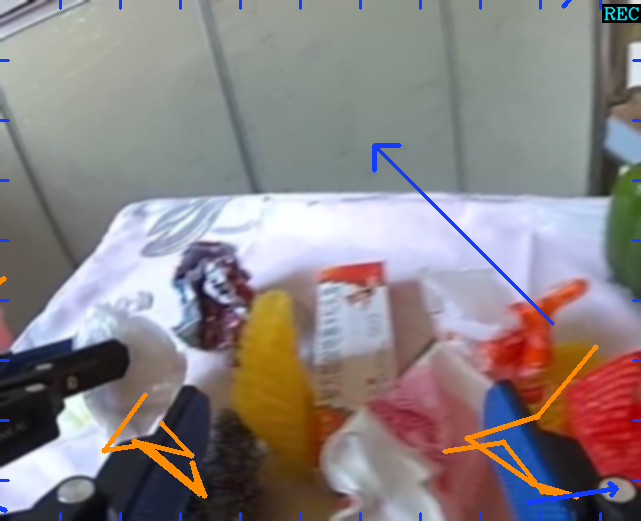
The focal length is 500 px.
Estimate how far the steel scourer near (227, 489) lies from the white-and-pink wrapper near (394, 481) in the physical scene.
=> 8.9 centimetres
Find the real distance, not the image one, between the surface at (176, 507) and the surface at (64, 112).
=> 84.9 centimetres
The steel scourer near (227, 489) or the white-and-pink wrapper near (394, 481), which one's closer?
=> The white-and-pink wrapper
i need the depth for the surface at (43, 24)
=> 66.8 centimetres
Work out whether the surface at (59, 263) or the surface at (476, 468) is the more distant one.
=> The surface at (59, 263)
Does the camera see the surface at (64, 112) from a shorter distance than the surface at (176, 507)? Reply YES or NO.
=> NO
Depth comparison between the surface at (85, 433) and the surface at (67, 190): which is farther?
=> The surface at (67, 190)
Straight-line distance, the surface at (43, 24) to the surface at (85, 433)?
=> 70.8 centimetres
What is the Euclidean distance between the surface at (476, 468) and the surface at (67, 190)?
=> 87.5 centimetres
